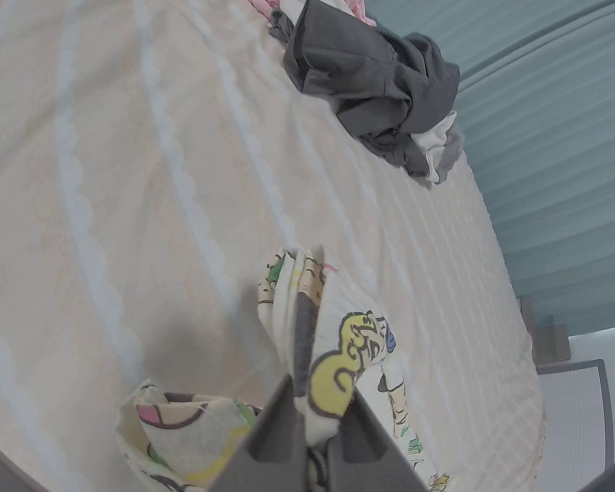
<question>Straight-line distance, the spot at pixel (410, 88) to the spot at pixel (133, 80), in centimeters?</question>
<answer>30.9</answer>
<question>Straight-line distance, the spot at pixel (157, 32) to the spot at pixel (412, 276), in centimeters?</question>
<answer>44.5</answer>
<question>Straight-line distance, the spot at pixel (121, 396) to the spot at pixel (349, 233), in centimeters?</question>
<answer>25.4</answer>
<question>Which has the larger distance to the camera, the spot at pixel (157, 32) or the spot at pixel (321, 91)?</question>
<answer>spot at pixel (321, 91)</answer>
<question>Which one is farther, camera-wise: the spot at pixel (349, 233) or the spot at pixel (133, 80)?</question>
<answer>spot at pixel (349, 233)</answer>
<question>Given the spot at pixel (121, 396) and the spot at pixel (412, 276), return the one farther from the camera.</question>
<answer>spot at pixel (412, 276)</answer>
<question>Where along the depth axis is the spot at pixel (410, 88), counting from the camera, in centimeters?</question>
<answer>26.9</answer>
